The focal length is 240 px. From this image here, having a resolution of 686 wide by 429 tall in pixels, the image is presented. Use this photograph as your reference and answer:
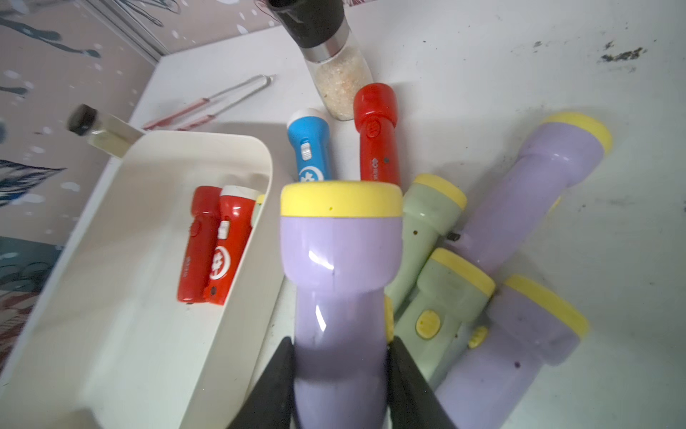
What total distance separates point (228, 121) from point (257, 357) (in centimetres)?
32.1

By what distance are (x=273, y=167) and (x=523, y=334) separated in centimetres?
20.5

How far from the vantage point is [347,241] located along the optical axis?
0.07 meters

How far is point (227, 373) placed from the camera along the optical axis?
0.634 ft

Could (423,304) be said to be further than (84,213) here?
No

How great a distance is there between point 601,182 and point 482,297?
0.435 feet

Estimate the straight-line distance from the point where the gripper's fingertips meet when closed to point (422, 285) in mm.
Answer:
97

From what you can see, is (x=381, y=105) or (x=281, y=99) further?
(x=281, y=99)

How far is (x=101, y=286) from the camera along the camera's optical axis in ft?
1.00

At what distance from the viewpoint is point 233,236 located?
0.25 metres

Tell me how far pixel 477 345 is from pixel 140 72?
2.660ft

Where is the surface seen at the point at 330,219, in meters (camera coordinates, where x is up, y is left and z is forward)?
(-0.002, 0.003, 0.072)

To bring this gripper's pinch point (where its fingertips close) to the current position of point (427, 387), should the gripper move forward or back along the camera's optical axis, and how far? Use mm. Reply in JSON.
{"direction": "back", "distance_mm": 26}

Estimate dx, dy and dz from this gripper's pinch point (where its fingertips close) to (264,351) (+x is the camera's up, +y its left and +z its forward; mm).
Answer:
(-78, 76, 143)

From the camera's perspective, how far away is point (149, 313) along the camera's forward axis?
311 millimetres

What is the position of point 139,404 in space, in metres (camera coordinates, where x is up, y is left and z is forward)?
(-0.203, 0.228, 0.272)

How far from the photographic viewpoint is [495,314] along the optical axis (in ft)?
0.50

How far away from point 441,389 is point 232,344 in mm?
155

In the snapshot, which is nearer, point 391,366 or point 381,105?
point 391,366

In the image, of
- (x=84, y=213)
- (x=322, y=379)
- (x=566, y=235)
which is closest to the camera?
(x=322, y=379)

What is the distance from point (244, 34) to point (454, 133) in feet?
1.59

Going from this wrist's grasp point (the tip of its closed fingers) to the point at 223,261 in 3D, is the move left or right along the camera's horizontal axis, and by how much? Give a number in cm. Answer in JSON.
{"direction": "left", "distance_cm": 12.0}

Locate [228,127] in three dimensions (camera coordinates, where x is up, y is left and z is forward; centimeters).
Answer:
(12.4, 17.6, 37.8)

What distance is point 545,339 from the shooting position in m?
0.13

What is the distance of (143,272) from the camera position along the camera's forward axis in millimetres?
338

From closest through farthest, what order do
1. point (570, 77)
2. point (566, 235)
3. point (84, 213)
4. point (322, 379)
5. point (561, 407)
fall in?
point (322, 379) → point (561, 407) → point (566, 235) → point (570, 77) → point (84, 213)

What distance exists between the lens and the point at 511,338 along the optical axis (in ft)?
0.47
